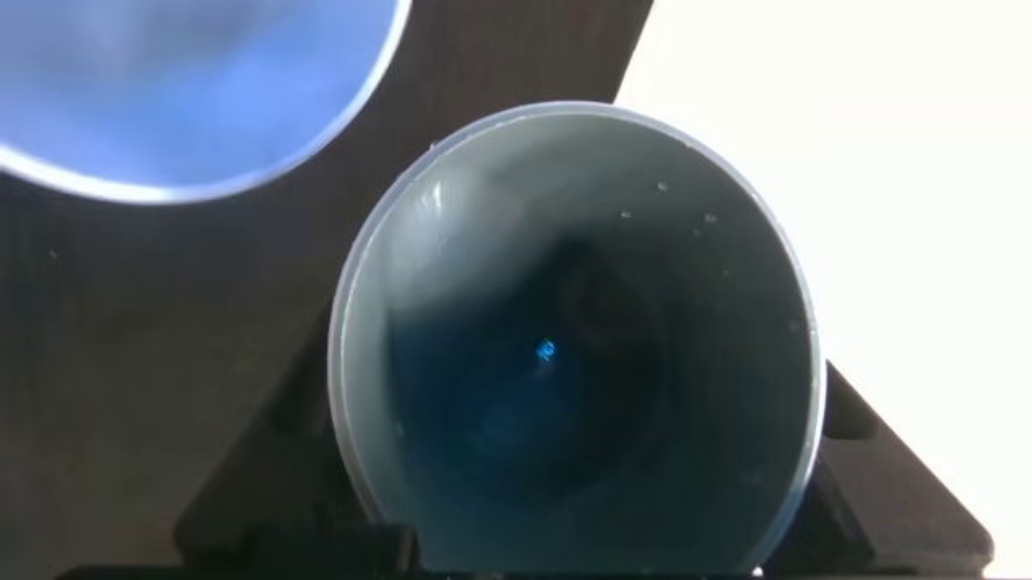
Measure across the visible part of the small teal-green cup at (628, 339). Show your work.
Real span ≈ 6.9 cm
Edges: (331, 339), (815, 339)
Span in pixels = 815 - 331 = 484 px
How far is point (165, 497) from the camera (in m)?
0.26
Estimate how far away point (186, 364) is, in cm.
23.2
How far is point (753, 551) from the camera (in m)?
0.07
